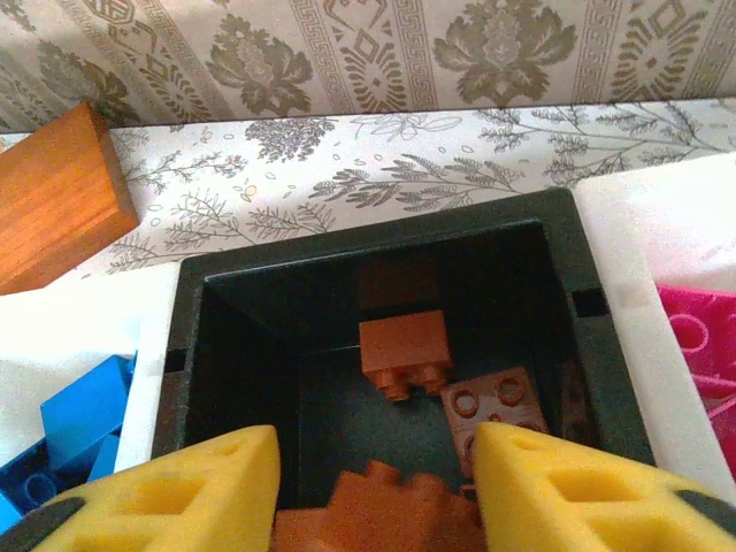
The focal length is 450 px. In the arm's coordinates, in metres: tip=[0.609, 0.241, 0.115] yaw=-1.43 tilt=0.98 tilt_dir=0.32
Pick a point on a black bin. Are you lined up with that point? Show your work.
Black bin: pixel (380, 247)
Going straight down, the gripper lands at: (434, 482)
Error right in the image ≈ 0.000 m
Error up in the image ≈ 0.056 m
Image right, in the arm's axes = (cos(yaw), sin(yaw)) = (cos(-1.43), sin(-1.43)) = (0.140, -0.990)
Image up, in the arm's axes = (-sin(yaw), cos(yaw)) = (0.990, 0.140)
Move = error right × image right + error up × image up = 0.000 × (0.140, -0.990) + 0.056 × (0.990, 0.140) = (0.055, 0.008) m
Goal = tip + move = (0.609, 0.241) + (0.055, 0.008) = (0.664, 0.249) m
Length of the move = √(0.055² + 0.008²) = 0.056 m
Lined up (within 0.02 m)? 0.056 ≥ 0.02, so no
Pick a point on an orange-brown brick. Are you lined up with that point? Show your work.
Orange-brown brick: pixel (403, 351)
Going straight down, the gripper lands at: (434, 482)
Error right in the image ≈ -0.003 m
Error up in the image ≈ 0.041 m
Image right, in the arm's axes = (cos(yaw), sin(yaw)) = (cos(-1.43), sin(-1.43)) = (0.140, -0.990)
Image up, in the arm's axes = (-sin(yaw), cos(yaw)) = (0.990, 0.140)
Move = error right × image right + error up × image up = -0.003 × (0.140, -0.990) + 0.041 × (0.990, 0.140) = (0.040, 0.009) m
Goal = tip + move = (0.609, 0.241) + (0.040, 0.009) = (0.649, 0.250) m
Length of the move = √(0.040² + 0.009²) = 0.041 m
Lined up (within 0.02 m)? 0.041 ≥ 0.02, so no
